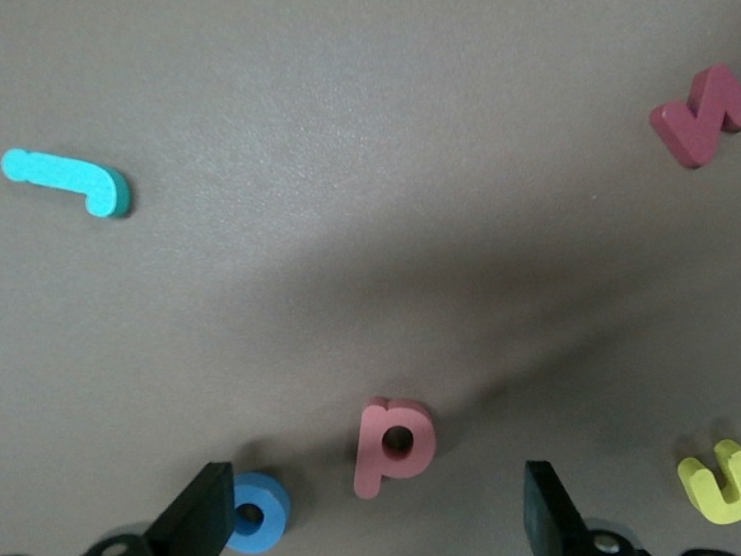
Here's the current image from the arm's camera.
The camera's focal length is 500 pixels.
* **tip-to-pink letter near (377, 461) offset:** 1 millimetre to the left; 5 millimetres up; 3 millimetres back
